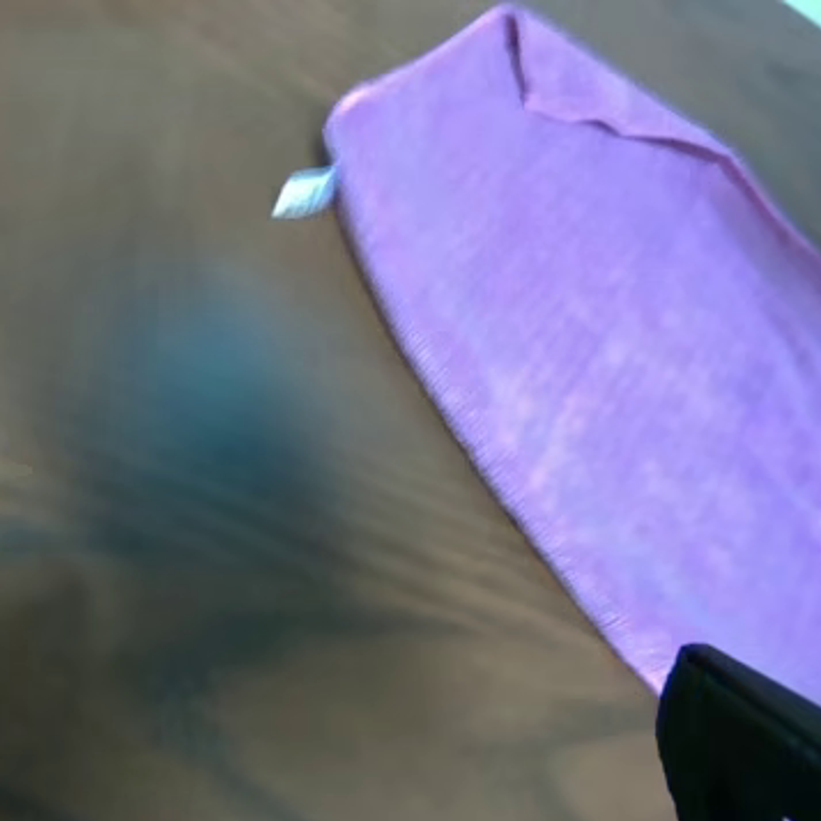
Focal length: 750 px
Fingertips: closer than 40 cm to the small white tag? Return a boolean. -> true
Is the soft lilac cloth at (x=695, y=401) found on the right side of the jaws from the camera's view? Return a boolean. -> true
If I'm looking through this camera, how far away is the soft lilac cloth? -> 32.3 cm from the camera.
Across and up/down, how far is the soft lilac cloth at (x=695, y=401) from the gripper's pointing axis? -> Move the gripper 16.8 cm right and 6.5 cm down.
